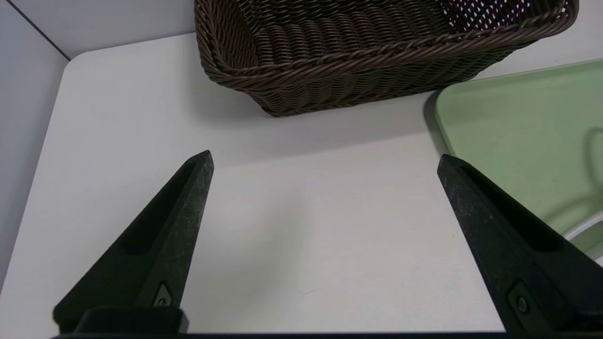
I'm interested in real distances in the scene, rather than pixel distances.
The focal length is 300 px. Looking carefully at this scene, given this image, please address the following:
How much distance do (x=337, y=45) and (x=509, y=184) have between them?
0.232m

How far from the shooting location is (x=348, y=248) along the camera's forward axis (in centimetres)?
26.1

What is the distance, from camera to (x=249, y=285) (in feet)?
0.836

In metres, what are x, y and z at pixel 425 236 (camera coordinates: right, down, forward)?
(0.107, 0.056, 0.259)

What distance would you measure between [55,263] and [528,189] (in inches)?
17.16

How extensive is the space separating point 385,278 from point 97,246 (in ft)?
0.864

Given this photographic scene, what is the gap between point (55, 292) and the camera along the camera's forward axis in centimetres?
26.7

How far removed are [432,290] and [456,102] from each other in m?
0.190

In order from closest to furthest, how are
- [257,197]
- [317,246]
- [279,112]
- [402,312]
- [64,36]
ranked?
[402,312]
[317,246]
[257,197]
[279,112]
[64,36]

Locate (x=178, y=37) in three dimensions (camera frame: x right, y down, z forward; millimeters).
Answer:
(-165, -181, 406)

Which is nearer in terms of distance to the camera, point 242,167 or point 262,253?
point 262,253

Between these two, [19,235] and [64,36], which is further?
[64,36]

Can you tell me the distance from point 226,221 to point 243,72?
0.135 metres

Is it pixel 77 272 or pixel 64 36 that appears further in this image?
pixel 64 36

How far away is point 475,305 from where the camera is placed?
233mm

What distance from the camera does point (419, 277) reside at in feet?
0.806

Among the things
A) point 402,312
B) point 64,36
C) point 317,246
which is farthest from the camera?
point 64,36

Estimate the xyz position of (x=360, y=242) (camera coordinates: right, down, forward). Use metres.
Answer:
(0.051, 0.061, 0.262)

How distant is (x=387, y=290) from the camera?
9.59 inches

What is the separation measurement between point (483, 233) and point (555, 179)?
24.6cm

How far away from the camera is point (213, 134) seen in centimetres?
32.8

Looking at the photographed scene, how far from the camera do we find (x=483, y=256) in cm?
9.3

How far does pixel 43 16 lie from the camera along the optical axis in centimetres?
36.2
